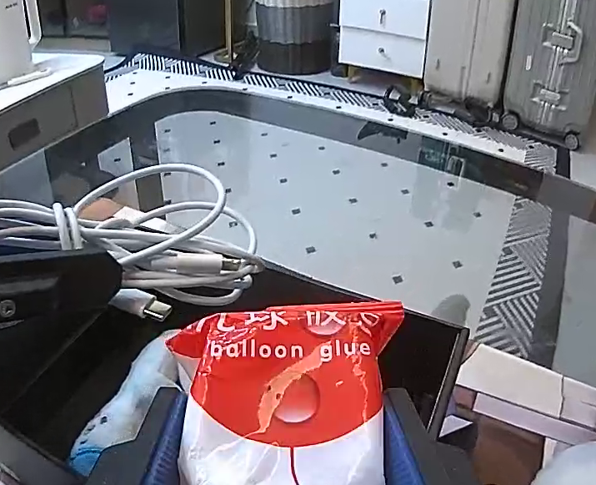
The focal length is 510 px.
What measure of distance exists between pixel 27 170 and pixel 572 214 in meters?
0.534

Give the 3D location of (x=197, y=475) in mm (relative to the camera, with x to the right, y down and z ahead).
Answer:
(-21, 48, 97)

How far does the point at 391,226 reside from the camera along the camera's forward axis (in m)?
0.409

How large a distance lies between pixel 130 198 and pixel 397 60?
166.3 centimetres

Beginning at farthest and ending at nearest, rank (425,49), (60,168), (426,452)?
(425,49), (60,168), (426,452)

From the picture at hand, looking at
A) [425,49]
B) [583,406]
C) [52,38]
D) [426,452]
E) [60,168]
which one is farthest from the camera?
[52,38]

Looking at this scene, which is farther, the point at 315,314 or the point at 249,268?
the point at 249,268

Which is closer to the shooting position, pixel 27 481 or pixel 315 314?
pixel 315 314

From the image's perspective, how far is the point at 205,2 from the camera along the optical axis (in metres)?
2.153

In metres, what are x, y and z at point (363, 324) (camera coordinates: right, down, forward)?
(0.016, 0.020, 0.122)

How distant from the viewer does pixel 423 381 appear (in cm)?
20.4

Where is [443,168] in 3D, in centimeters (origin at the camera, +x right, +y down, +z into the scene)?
(14.7, -7.6, 49.9)

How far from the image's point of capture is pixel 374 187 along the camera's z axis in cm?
46.3

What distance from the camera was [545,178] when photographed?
1.596ft

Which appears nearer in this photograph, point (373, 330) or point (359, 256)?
point (373, 330)

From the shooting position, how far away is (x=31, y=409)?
0.212m

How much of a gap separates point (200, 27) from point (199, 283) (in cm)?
232.5

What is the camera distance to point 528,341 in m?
0.297

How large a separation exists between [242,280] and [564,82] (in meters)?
1.743

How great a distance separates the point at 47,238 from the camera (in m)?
0.147

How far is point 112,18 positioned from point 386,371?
102.46 inches

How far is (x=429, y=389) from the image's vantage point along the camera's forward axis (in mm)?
201

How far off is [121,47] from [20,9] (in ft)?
5.092
